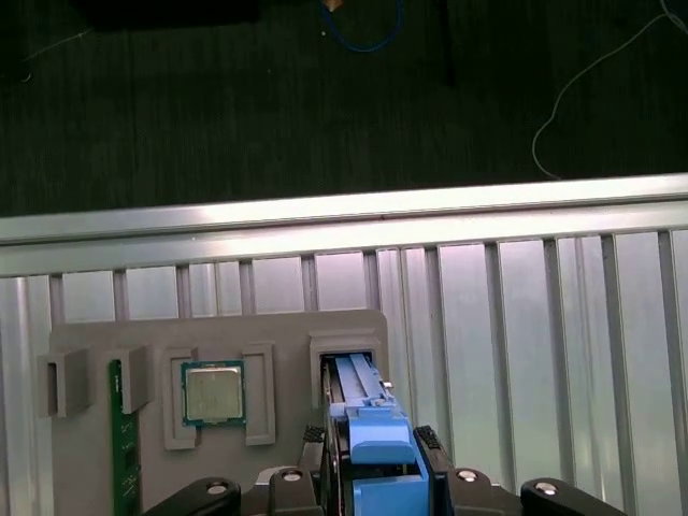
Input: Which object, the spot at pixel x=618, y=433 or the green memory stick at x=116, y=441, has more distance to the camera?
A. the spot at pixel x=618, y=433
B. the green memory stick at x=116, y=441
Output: A. the spot at pixel x=618, y=433
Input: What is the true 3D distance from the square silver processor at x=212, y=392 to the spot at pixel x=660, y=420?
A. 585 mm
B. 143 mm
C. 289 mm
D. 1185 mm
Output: C. 289 mm
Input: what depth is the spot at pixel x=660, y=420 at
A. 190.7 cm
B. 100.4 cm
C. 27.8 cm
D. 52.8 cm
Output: C. 27.8 cm
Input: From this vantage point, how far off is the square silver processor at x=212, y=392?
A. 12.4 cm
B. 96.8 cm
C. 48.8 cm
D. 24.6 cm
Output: D. 24.6 cm
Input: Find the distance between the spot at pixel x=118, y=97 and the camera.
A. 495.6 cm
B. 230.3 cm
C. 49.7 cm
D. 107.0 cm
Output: D. 107.0 cm
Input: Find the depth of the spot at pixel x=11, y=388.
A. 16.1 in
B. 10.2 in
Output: B. 10.2 in
